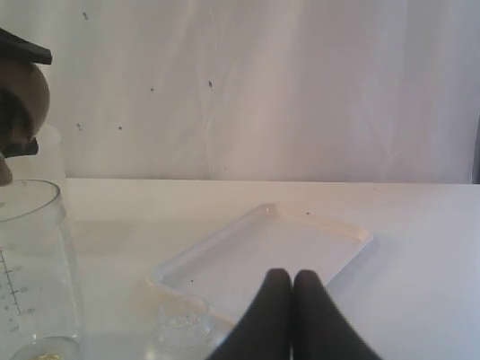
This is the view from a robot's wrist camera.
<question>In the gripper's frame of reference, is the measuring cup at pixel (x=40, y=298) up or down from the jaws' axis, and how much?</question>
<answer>0.116 m down</answer>
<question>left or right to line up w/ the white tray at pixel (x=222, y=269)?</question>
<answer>left</answer>
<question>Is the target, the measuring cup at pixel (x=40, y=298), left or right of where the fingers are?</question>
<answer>left</answer>
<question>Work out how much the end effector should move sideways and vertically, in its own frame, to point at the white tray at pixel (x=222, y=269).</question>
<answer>0.071 m left, then 0.183 m down</answer>
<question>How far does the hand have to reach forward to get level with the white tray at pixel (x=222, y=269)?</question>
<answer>0.348 m</answer>
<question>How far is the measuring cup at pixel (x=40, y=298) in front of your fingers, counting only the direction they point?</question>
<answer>0.190 m</answer>
